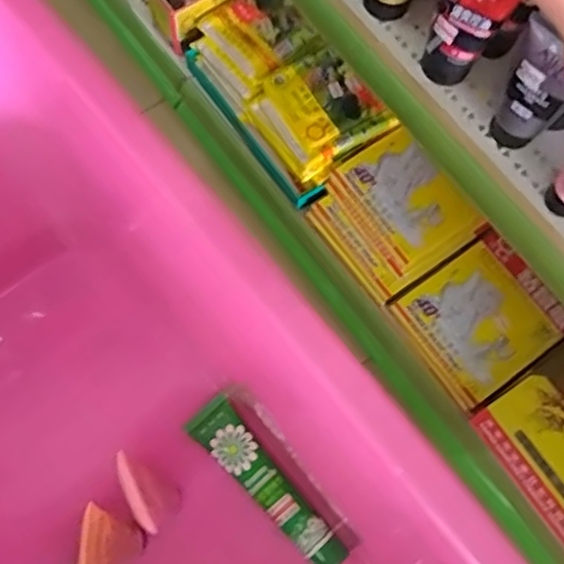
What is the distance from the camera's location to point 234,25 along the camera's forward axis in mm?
992

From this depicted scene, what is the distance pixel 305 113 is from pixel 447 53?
0.350 metres

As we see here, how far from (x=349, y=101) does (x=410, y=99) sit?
305mm

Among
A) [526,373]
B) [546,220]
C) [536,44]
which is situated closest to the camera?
[536,44]

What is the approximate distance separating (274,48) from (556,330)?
56.7 centimetres

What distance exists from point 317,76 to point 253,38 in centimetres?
11.6

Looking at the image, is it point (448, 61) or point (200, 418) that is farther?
point (448, 61)

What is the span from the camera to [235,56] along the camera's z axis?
0.983 m

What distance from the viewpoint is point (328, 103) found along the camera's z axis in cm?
94.0

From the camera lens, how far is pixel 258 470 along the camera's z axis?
527 mm

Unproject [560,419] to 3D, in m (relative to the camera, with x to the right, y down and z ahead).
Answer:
(0.349, 0.173, 0.833)

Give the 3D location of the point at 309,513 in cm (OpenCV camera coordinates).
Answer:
(2.1, 18.0, 51.6)

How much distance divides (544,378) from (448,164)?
1.192 feet

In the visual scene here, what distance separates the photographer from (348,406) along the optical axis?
279 millimetres

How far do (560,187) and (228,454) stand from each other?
360 mm

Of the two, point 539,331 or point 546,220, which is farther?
point 539,331

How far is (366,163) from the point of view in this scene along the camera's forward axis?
37.00 inches

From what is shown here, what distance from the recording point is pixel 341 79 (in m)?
0.950

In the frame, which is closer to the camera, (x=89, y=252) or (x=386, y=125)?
(x=89, y=252)

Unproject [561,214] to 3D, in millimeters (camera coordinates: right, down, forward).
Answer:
(251, -61, 599)

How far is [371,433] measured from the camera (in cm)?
27.7

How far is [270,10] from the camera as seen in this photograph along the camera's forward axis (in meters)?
1.004

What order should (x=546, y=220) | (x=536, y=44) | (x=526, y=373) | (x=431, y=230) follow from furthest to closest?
(x=431, y=230) > (x=526, y=373) > (x=546, y=220) > (x=536, y=44)
